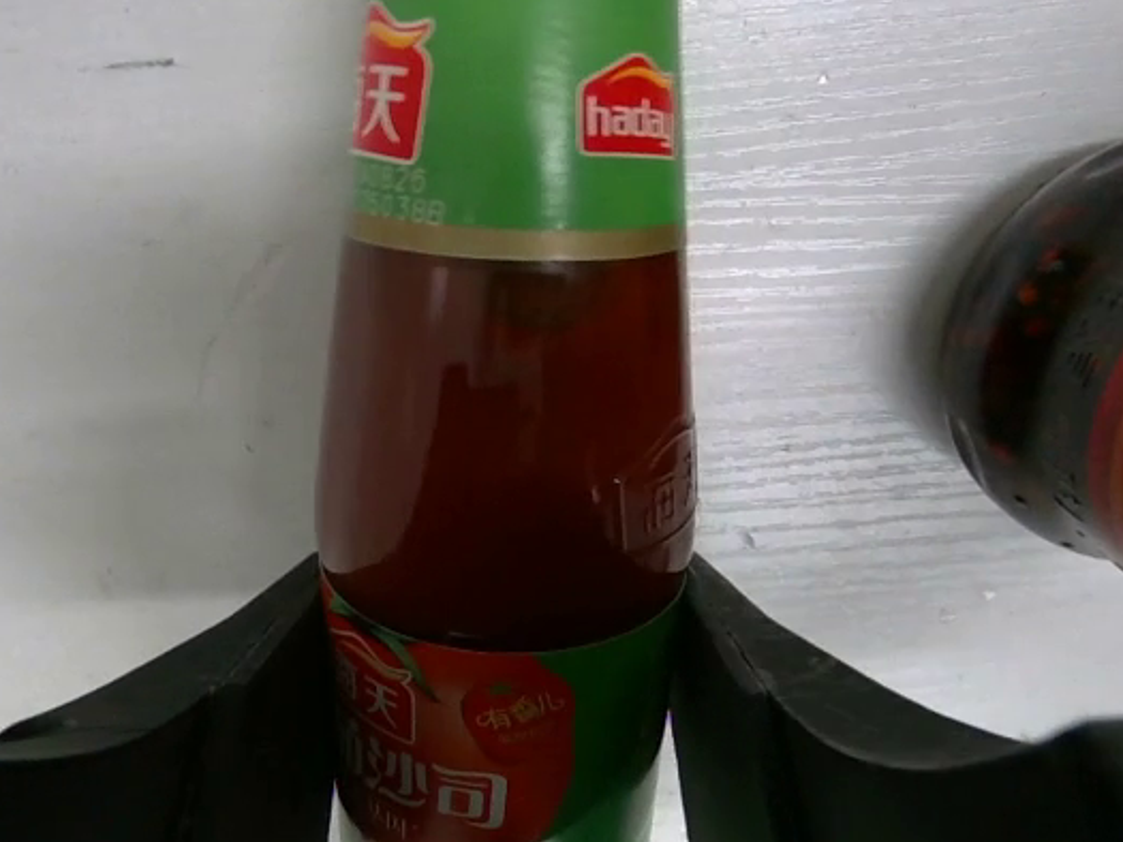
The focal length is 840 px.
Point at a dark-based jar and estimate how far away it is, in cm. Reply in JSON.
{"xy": [1085, 330], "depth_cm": 10.3}
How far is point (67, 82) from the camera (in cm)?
11.7
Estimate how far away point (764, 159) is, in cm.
12.5
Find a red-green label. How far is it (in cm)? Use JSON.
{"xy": [495, 778], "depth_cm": 10.6}
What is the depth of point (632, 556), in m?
0.10
